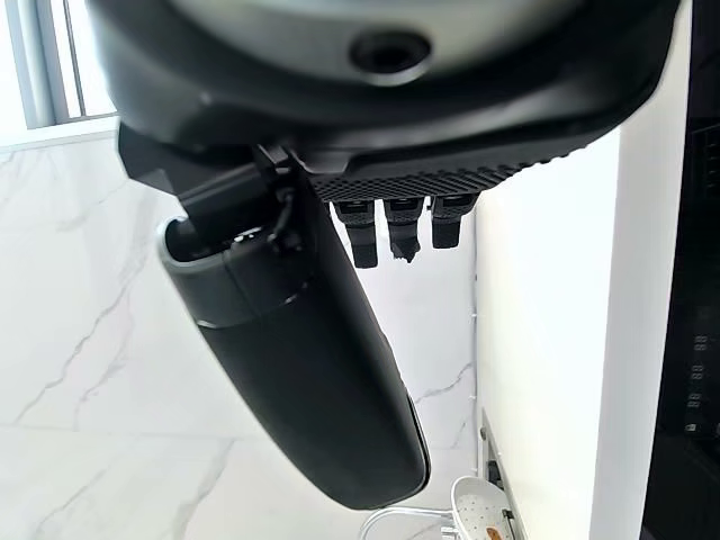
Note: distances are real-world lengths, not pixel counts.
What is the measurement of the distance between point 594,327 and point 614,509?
0.137 meters

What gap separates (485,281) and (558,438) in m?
0.354

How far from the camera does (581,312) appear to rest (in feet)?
0.831

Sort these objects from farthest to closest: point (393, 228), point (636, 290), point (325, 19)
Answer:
point (636, 290), point (393, 228), point (325, 19)

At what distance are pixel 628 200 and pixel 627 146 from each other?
32 millimetres

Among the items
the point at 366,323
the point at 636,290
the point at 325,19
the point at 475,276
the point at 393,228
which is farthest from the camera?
the point at 475,276

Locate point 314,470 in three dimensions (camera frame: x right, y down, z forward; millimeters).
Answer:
(-10, 44, 79)

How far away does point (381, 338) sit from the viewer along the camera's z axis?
0.083 m

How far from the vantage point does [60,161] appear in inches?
30.02

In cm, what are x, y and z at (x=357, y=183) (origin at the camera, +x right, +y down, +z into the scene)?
(0.0, -2.0, 7.0)

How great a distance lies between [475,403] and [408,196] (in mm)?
774

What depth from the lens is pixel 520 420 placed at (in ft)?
1.392

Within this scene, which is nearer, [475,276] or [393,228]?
[393,228]

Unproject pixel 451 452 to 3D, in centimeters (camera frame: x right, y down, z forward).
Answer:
(21.5, 40.2, 79.1)

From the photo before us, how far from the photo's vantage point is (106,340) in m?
0.836

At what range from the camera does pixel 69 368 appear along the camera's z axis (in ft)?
2.841

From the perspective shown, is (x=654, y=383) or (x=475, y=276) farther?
(x=475, y=276)

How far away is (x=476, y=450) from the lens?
0.778 m

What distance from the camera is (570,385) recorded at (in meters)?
0.273

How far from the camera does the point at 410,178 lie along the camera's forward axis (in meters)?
0.067

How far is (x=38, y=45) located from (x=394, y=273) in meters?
1.001

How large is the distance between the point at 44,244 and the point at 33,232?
0.129 ft

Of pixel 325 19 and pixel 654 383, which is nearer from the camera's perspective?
pixel 325 19
